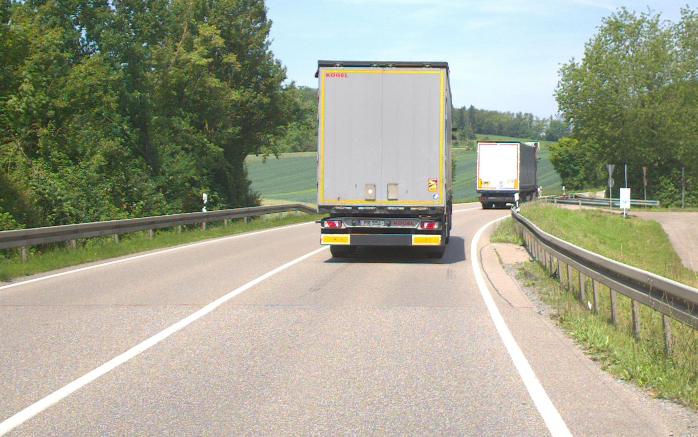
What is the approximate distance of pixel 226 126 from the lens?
69137mm

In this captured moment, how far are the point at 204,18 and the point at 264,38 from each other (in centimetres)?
349

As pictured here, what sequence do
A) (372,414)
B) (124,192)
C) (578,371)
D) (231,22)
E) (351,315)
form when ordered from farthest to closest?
1. (231,22)
2. (124,192)
3. (351,315)
4. (578,371)
5. (372,414)

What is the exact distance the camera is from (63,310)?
2050cm

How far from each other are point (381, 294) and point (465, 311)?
10.4 feet

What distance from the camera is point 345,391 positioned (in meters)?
12.5

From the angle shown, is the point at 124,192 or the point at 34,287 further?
the point at 124,192

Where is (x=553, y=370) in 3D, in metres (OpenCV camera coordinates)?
(1.73, 1.28, 14.15)

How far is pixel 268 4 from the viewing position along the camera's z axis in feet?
228

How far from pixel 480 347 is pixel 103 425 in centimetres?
605

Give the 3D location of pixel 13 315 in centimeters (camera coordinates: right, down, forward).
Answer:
(-389, 113, 1959)

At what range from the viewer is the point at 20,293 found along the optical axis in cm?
2400

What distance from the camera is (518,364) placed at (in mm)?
14426

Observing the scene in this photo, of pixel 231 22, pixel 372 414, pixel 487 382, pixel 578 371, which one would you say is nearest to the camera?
pixel 372 414

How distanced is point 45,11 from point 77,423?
39561 mm

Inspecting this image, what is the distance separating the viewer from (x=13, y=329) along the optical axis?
17978 mm

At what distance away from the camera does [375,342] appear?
16.6m

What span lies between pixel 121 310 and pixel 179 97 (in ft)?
151

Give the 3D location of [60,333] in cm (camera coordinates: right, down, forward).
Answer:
(-298, 118, 1740)

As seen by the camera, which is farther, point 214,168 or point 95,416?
point 214,168

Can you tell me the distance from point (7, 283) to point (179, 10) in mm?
37500

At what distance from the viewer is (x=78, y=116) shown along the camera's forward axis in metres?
51.6

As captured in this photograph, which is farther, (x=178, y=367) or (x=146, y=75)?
(x=146, y=75)
